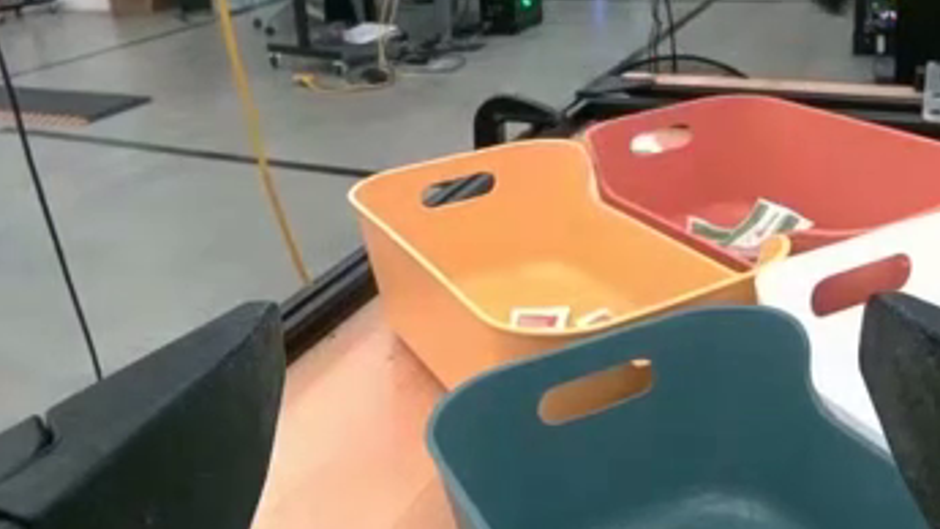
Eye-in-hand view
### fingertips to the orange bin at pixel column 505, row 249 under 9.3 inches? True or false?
false

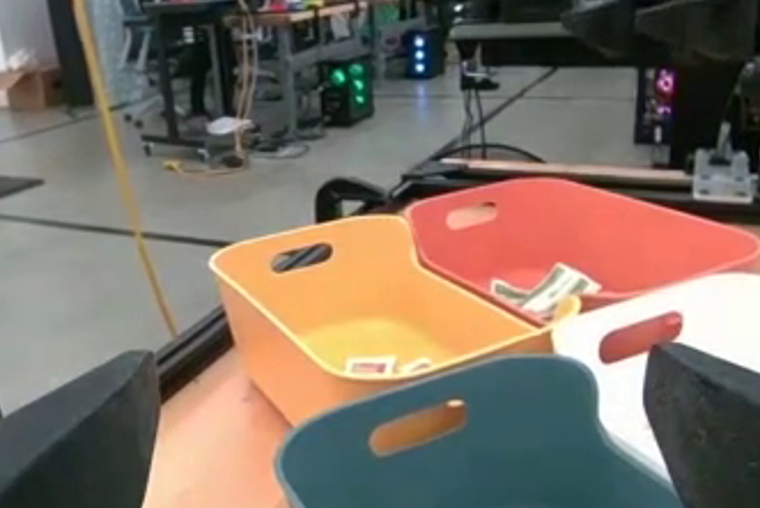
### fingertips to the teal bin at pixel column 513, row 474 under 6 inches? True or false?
false

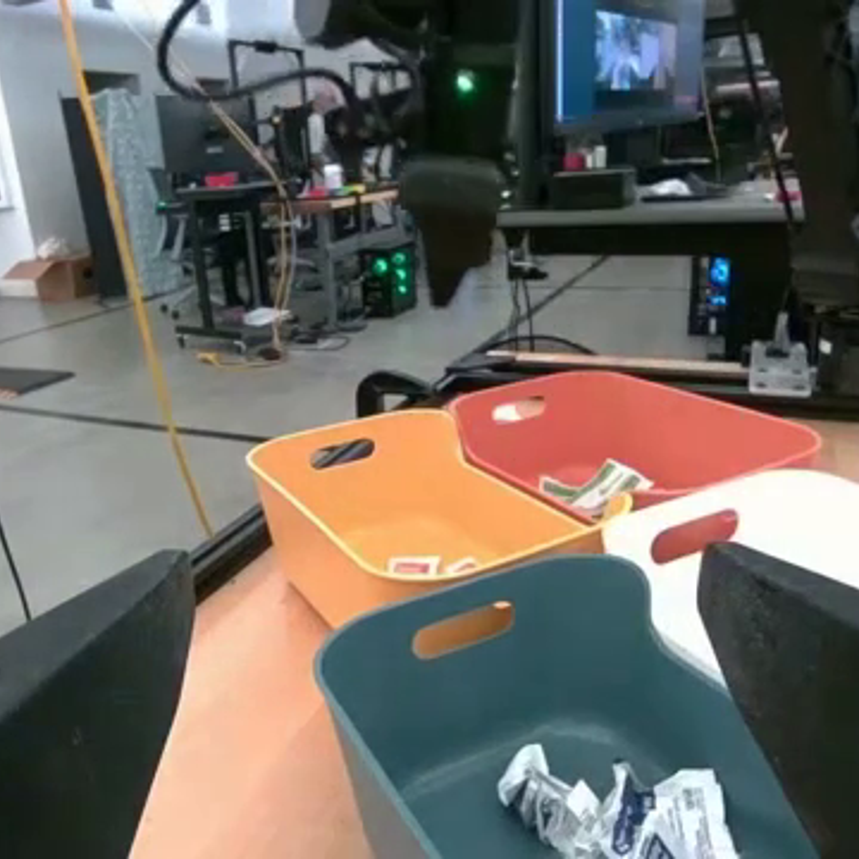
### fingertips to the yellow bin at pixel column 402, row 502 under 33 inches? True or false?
true

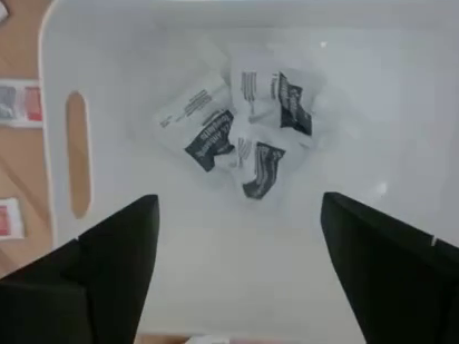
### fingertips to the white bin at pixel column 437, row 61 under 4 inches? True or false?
false

